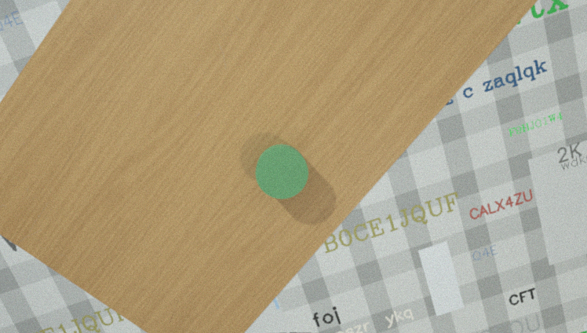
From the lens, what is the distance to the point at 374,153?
12.74 inches

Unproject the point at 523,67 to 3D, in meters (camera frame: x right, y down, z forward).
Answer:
(0.209, -0.090, 0.318)

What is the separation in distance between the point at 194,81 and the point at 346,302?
26.2 centimetres

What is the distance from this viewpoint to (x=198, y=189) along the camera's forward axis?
319 mm

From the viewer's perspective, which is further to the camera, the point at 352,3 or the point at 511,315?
the point at 511,315

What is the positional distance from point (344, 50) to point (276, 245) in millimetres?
192

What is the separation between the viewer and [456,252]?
1.137 feet

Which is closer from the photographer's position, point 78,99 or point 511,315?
point 78,99

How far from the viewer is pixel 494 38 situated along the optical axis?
312 millimetres

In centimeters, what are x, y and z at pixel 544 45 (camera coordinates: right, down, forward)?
(22.6, -10.9, 31.6)

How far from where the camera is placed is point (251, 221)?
12.90 inches

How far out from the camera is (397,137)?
1.057 feet

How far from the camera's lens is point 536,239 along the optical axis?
34.9 centimetres

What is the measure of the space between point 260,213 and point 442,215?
0.587 feet

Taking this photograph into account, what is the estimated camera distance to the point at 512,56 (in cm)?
31.6

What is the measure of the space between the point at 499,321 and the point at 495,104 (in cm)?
22.6

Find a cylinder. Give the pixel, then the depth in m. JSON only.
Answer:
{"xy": [282, 171], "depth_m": 0.298}
